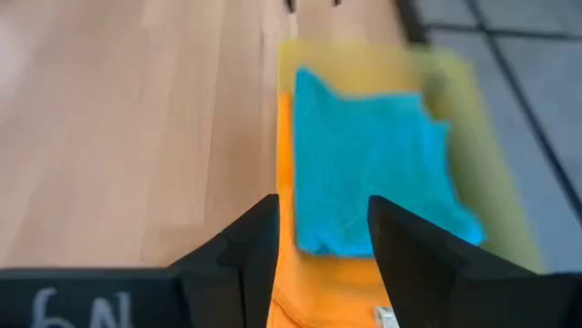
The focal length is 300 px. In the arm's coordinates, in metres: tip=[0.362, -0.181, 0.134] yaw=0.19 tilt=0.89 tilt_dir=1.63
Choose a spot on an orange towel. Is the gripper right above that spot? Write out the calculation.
Orange towel: at (328, 288)
Where the gripper would land: (291, 256)
Gap right in the image ≈ 0.024 m
Gap up in the image ≈ -0.016 m
Image right, in the arm's axes = (cos(yaw), sin(yaw)) = (cos(0.19), sin(0.19)) = (0.982, 0.189)
Image up, in the arm's axes = (-sin(yaw), cos(yaw)) = (-0.189, 0.982)
Move = gap right × image right + gap up × image up = 0.024 × (0.982, 0.189) + (-0.016) × (-0.189, 0.982) = (0.027, -0.011) m
Target = tip + move = (0.362, -0.181) + (0.027, -0.011) = (0.389, -0.192) m
Distance to move = √(0.027² + (-0.011)²) = 0.029 m
Lined up (within 0.02 m)? 0.029 ≥ 0.02, so no
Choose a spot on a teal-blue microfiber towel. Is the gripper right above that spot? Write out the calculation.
Teal-blue microfiber towel: at (370, 140)
Where the gripper would land: (291, 256)
Gap right in the image ≈ 0.071 m
Gap up in the image ≈ 0.103 m
Image right, in the arm's axes = (cos(yaw), sin(yaw)) = (cos(0.19), sin(0.19)) = (0.982, 0.189)
Image up, in the arm's axes = (-sin(yaw), cos(yaw)) = (-0.189, 0.982)
Move = gap right × image right + gap up × image up = 0.071 × (0.982, 0.189) + 0.103 × (-0.189, 0.982) = (0.050, 0.115) m
Target = tip + move = (0.362, -0.181) + (0.050, 0.115) = (0.412, -0.066) m
Distance to move = √(0.050² + 0.115²) = 0.125 m
Lined up (within 0.02 m)? 0.125 ≥ 0.02, so no
